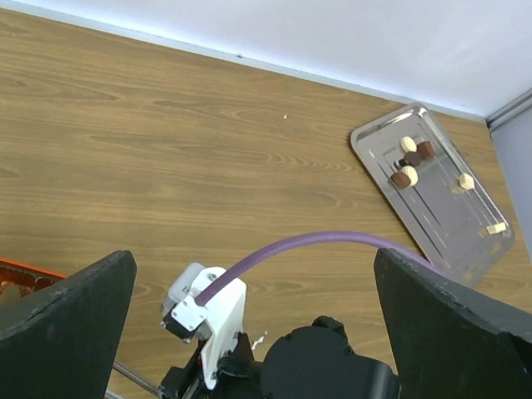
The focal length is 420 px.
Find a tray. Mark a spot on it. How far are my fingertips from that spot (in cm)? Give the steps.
Where the fingertips would meet: pixel (252, 258), depth ≈ 14.9 cm
Tray: pixel (446, 218), depth ≈ 80.3 cm
Forward = object depth - fingertip depth = 80.3 - 14.9 = 65.4 cm
Right of the fingertips ≈ 36.3 cm
Down from the fingertips ≈ 0.2 cm
Distance = √(forward² + right² + down²) = √(65.4² + 36.3² + 0.2²) = 74.8 cm
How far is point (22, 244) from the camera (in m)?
0.49
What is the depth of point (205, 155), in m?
0.64
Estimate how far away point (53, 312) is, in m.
0.09
